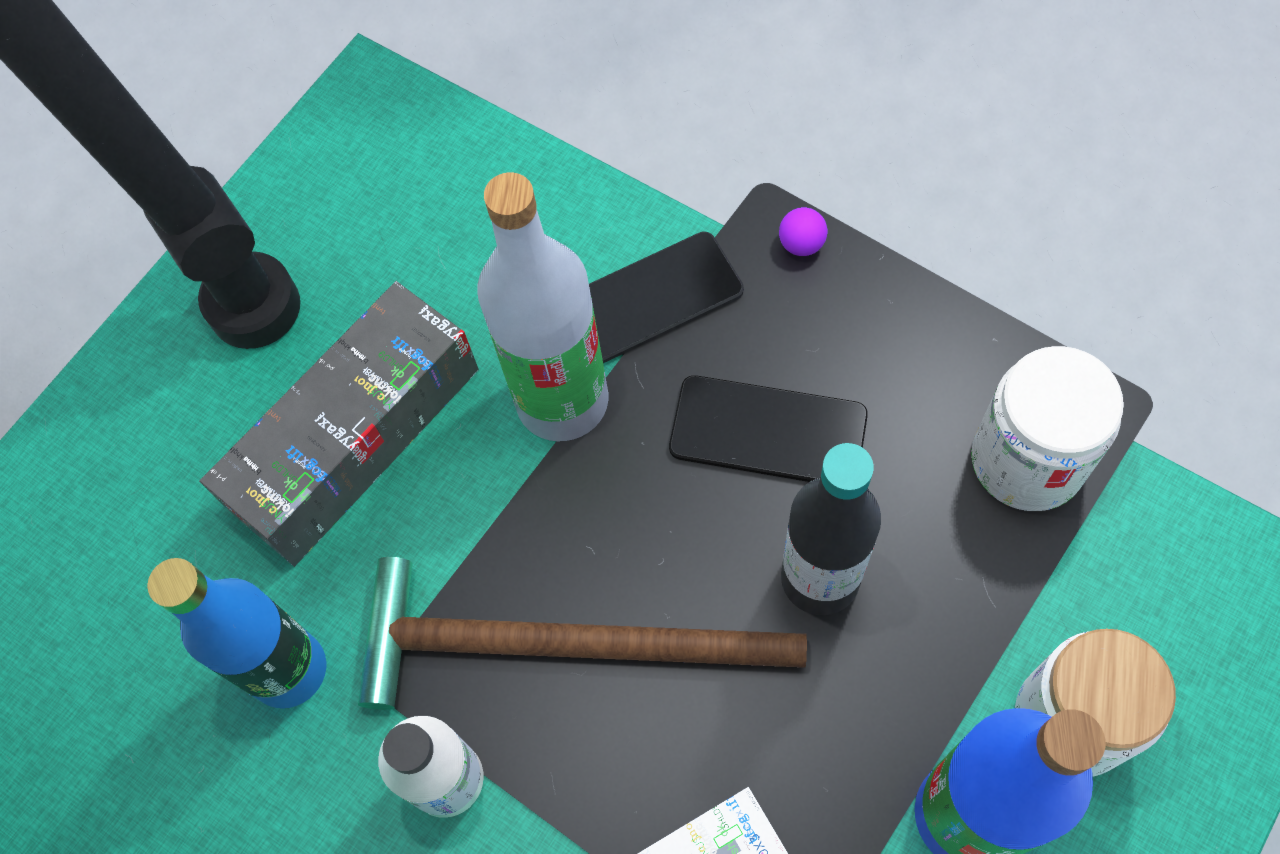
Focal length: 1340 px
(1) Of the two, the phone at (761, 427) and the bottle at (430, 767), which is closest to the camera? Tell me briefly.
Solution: Going with the bottle.
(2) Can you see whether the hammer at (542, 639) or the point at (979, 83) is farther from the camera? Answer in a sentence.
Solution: The point at (979, 83) is the farther one.
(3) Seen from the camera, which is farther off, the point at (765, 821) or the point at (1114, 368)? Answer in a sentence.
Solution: It would be the point at (1114, 368).
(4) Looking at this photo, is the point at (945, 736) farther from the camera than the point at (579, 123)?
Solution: No
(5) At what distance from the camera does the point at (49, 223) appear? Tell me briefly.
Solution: Depth: 2.06 metres.
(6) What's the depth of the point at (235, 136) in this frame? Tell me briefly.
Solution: Roughly 2.11 metres from the viewpoint.
